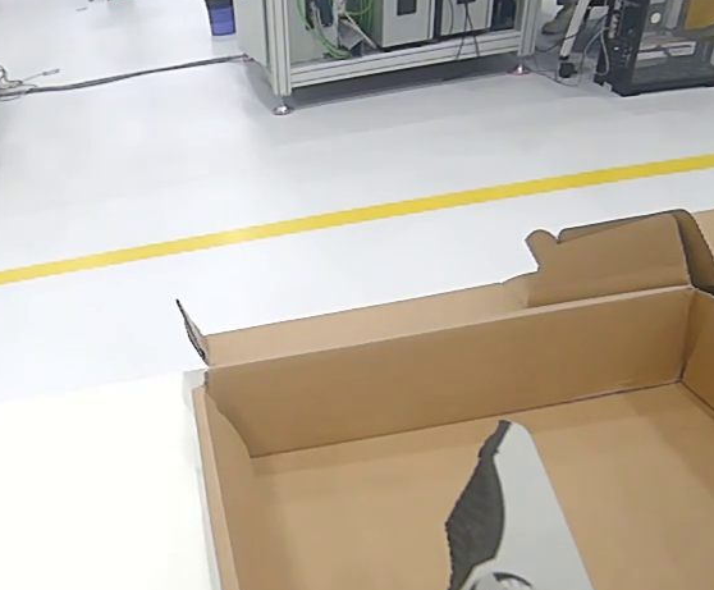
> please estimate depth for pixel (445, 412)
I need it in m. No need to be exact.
0.43 metres.
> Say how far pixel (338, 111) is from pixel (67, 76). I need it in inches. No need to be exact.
80 inches.
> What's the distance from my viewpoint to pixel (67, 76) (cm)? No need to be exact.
387 centimetres.
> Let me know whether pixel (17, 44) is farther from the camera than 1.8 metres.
Yes.
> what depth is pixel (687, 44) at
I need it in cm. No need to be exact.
311 centimetres.
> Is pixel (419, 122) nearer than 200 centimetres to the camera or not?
No.
